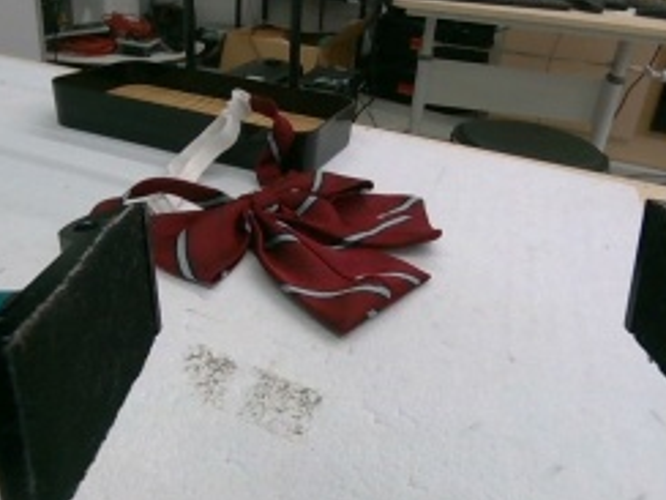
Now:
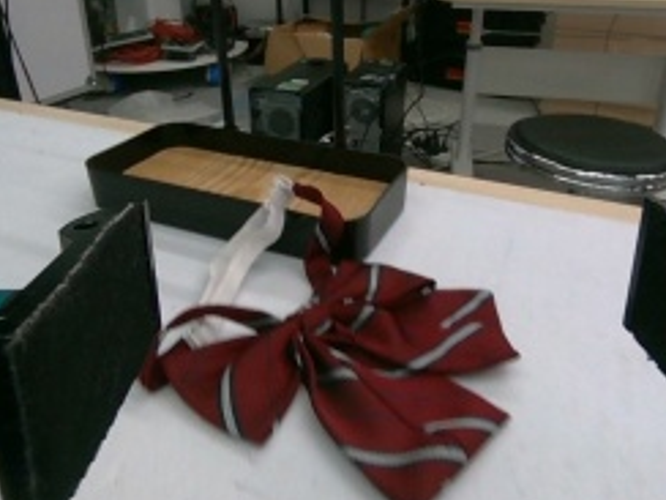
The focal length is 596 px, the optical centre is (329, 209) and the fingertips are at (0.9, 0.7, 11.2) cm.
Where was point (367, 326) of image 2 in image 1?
[310, 210]
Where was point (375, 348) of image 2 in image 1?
[316, 225]
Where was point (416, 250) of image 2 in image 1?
[357, 169]
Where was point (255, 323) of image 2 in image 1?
[209, 202]
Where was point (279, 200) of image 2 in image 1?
[236, 111]
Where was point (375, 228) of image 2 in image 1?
[322, 146]
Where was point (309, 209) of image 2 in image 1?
[263, 121]
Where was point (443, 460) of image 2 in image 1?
[370, 292]
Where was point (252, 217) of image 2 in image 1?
[210, 125]
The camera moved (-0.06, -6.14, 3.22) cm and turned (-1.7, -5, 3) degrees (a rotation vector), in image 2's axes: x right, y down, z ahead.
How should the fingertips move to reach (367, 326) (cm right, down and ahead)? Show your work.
Match in image 1: (310, 210)
Lens distortion: small
With the camera's turn undone = (310, 210) rotated by (1.7, 5, -3) degrees = (362, 192)
Shift in y = 192 - 326 = -134 px
Pixels from centre = 192 - 209 = -17 px
Depth = (focal length * move down - pixels from centre * move ahead) / shift = (596 * (-6.14) - (-17) * 3.22) / (-134) = (-3659.44 - (-54.74)) / (-134) = -3604.7 / (-134) = 26.9 cm
Right of the camera = (x - centre x) * depth / focal length = (367 - 329) * 26.9 / 596 = 1.7 cm
Down from the camera = (y - centre y) * depth / focal length = (326 - 209) * 26.9 / 596 = 5.3 cm
Offset = (right, down, depth) - fingertips = (1.7, 5.3, 26.9) - (0.9, 0.7, 11.2) = (0.8, 4.6, 15.7) cm
Would the fingertips close on that exact spot? no
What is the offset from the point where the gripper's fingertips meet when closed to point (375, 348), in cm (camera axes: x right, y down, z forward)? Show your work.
Match in image 1: (316, 225)
Lens distortion: small
With the camera's turn undone = (316, 225) rotated by (1.7, 5, -3) degrees = (368, 207)
Shift in y = 207 - 348 = -141 px
Pixels from centre = 207 - 209 = -2 px
Depth = (focal length * move down - pixels from centre * move ahead) / shift = (596 * (-6.14) - (-2) * 3.22) / (-141) = (-3659.44 - (-6.44)) / (-141) = -3653 / (-141) = 25.9 cm
Right of the camera = (x - centre x) * depth / focal length = (375 - 329) * 25.9 / 596 = 2.0 cm
Down from the camera = (y - centre y) * depth / focal length = (348 - 209) * 25.9 / 596 = 6.0 cm
Offset = (right, down, depth) - fingertips = (2.0, 6.0, 25.9) - (0.9, 0.7, 11.2) = (1.1, 5.3, 14.7) cm
Would the fingertips close on that exact spot? no
